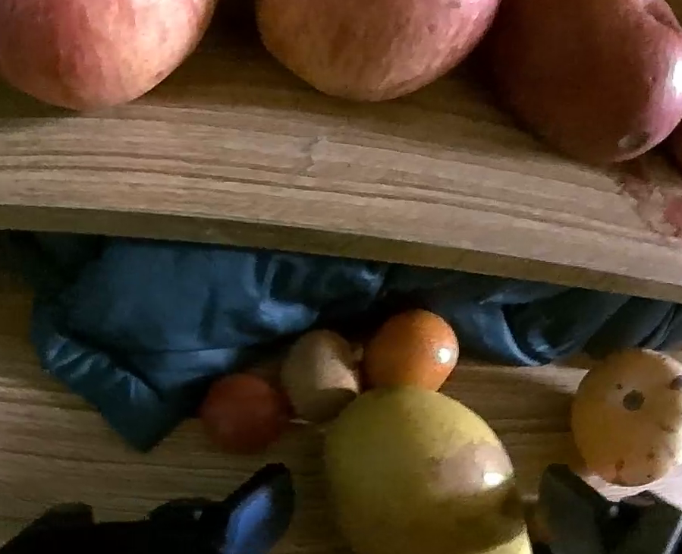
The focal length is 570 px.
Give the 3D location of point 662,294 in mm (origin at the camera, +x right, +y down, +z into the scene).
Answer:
(104, 4, 162)

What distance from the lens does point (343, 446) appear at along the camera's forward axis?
0.466 feet

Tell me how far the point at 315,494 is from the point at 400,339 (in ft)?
0.180

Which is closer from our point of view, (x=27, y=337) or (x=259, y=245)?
(x=259, y=245)

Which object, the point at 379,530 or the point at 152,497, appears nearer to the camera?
the point at 379,530

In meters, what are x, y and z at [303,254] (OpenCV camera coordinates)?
(-0.010, -0.006, 0.150)

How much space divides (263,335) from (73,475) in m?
0.075

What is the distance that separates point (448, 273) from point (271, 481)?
77 millimetres

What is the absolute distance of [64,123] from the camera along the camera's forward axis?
134 millimetres

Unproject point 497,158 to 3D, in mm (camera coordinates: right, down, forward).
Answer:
(45, -36, 160)

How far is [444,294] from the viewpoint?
0.169 m

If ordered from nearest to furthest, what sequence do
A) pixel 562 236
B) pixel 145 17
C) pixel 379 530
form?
pixel 145 17
pixel 379 530
pixel 562 236

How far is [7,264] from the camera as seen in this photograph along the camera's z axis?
0.178m

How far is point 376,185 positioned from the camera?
0.476ft

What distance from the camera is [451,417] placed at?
5.53 inches

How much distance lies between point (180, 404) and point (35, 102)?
3.89 inches

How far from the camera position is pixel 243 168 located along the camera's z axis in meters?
0.139

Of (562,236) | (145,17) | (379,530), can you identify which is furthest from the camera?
(562,236)

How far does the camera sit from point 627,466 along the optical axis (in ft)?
0.529

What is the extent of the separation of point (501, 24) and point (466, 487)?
0.129 meters

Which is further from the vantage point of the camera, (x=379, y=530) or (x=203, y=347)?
(x=203, y=347)

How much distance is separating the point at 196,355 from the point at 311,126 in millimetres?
73

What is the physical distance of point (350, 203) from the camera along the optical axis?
0.461 ft
